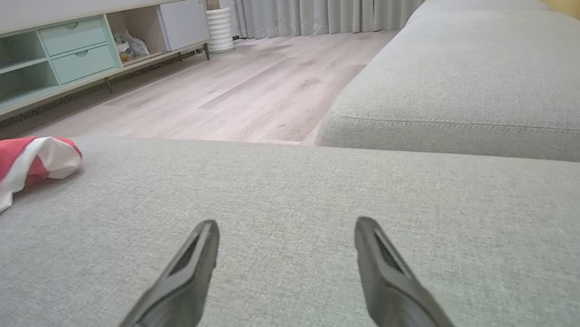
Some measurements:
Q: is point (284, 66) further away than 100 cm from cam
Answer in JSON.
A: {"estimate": true}
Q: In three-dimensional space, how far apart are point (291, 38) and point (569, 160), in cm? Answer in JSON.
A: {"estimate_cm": 343.5}
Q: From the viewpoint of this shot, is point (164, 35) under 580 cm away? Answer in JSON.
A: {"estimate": true}
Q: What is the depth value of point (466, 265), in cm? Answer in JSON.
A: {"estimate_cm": 17.7}
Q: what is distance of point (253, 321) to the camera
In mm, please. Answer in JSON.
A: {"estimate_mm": 158}
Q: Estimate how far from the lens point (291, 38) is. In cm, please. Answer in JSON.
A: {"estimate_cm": 360.3}
